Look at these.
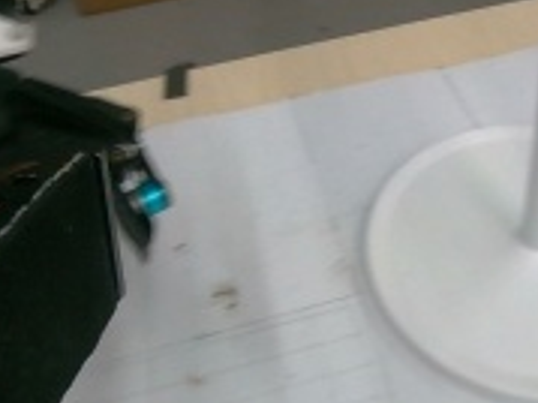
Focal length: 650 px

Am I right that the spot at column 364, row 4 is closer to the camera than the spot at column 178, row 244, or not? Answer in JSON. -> {"value": false}
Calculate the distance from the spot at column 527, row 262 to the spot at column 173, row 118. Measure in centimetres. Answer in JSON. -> {"value_cm": 31.8}
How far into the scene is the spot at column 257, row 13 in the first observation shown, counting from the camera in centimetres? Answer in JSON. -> {"value_cm": 179.8}
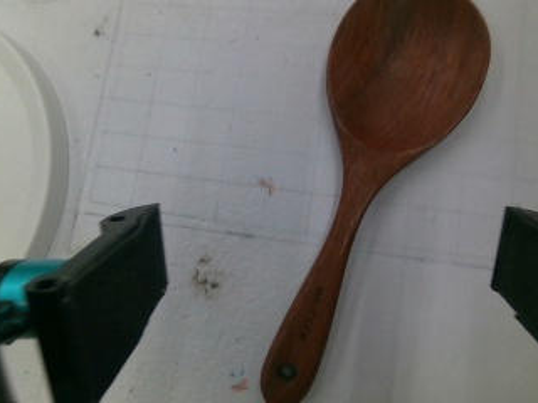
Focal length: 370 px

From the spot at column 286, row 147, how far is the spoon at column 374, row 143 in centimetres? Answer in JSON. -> {"value_cm": 4.4}
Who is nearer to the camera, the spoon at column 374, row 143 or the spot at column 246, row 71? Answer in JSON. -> {"value": "spoon at column 374, row 143"}
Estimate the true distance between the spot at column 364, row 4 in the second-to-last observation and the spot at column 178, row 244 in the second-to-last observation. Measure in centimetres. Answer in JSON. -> {"value_cm": 146.1}
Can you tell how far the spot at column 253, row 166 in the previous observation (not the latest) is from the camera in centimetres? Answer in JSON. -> {"value_cm": 48.3}
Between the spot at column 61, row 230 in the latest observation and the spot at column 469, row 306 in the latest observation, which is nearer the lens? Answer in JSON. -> {"value": "spot at column 469, row 306 in the latest observation"}
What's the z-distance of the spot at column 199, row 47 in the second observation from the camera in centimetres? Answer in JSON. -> {"value_cm": 20.3}
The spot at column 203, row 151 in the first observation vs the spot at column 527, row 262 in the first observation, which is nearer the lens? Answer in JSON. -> {"value": "spot at column 527, row 262 in the first observation"}
